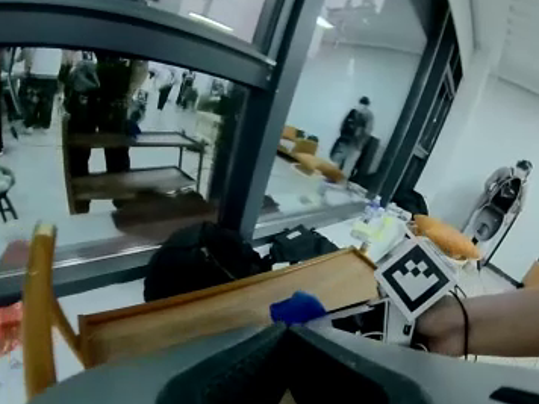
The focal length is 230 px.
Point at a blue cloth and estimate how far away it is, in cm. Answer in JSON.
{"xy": [302, 307], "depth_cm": 29.9}
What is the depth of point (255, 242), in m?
0.98
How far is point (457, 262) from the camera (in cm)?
150.8
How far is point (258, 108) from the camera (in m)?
0.66
